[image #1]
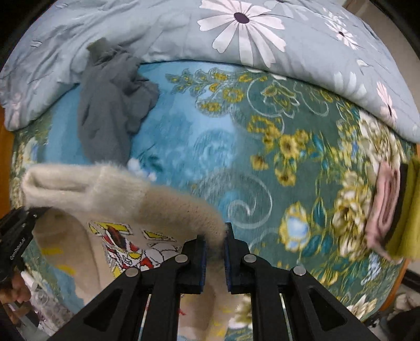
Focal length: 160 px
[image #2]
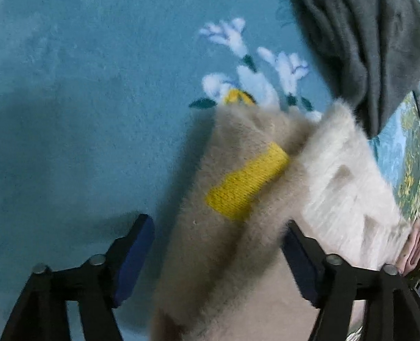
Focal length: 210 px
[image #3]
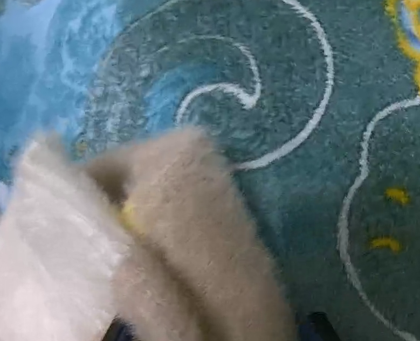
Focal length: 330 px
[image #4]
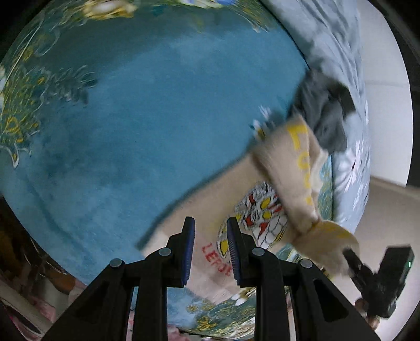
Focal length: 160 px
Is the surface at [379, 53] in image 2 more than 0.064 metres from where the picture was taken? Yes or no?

yes

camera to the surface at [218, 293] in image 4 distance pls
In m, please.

Roughly 0.33 metres from the viewpoint.

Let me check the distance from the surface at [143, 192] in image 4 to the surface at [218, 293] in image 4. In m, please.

About 0.31 metres.

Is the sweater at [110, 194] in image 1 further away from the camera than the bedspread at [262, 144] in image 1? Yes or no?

no

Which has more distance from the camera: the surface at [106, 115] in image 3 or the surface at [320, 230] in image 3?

The surface at [106, 115] in image 3 lies farther out.

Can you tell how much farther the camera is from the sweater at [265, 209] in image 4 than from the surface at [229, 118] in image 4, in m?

About 0.06 metres further away.

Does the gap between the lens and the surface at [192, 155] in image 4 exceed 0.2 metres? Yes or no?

yes

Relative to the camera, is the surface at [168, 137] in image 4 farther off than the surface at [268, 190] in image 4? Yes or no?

no

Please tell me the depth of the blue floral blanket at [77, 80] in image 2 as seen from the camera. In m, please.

The blue floral blanket at [77, 80] in image 2 sits about 0.09 metres away.

